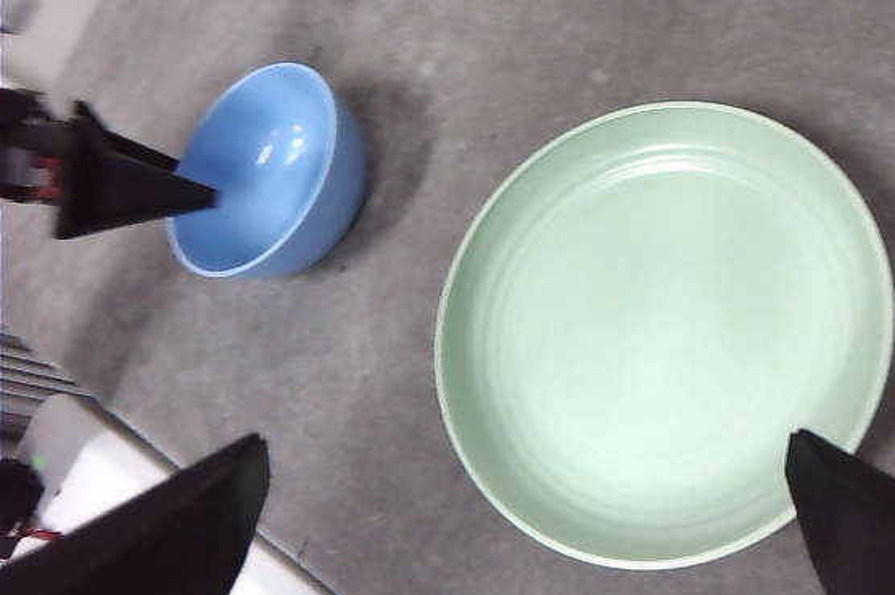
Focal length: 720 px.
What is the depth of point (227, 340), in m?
0.474
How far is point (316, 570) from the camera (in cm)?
38.0
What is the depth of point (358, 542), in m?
0.372
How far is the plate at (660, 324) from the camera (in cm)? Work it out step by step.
True span ≈ 19.5 cm
Opposite edges: (499, 512), (825, 156)
Span in pixels = √((825 - 499)² + (512 - 156)²) = 483 px
Distance = focal length × true span / span in pixels = 720 × 19.5 / 483 = 29.1 cm
